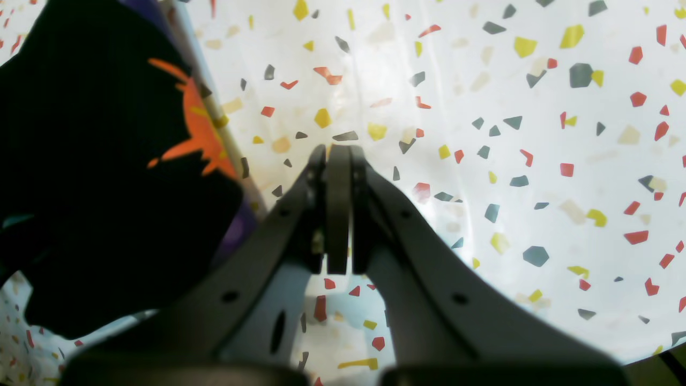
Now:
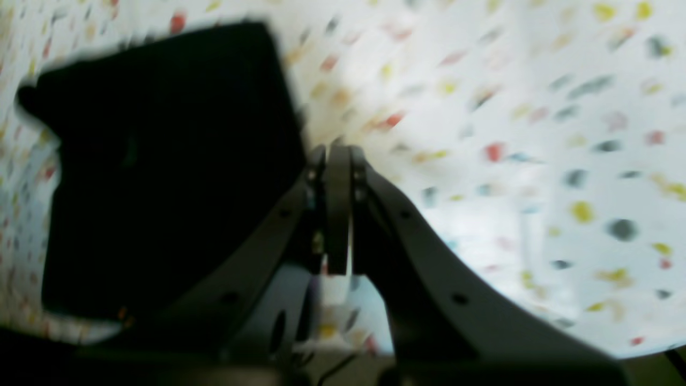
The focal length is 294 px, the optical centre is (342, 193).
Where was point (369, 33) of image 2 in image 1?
[294, 88]
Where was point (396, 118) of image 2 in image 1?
hidden
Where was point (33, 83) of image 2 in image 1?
out of view
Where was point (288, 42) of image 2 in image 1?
[218, 99]
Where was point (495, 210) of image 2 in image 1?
hidden
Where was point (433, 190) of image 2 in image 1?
hidden
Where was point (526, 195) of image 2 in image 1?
[451, 231]
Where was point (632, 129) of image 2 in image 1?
[538, 165]
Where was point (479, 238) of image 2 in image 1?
hidden
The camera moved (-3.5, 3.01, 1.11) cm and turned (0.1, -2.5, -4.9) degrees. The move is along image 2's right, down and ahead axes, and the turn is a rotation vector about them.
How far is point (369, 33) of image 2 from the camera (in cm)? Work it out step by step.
Match in image 1: (294, 88)
Lens distortion: small
With the camera's turn undone = (294, 88) rotated by (-0.1, 2.5, 4.9) degrees = (316, 86)
Shift in x = 316 − 369 = -53 px
Pixels from centre = 316 − 342 = -26 px
Depth = (focal length × move right − pixels from centre × move ahead) ÷ shift = (294 × (-3.5) − (-26) × 1.11) ÷ (-53) = (-1029 − (-28.86)) ÷ (-53) = -1000.14 ÷ (-53) = 18.9 cm
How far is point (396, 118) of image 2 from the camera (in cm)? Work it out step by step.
Match in image 1: hidden, so can't triangulate
Estimated depth ≈ 18.9 cm
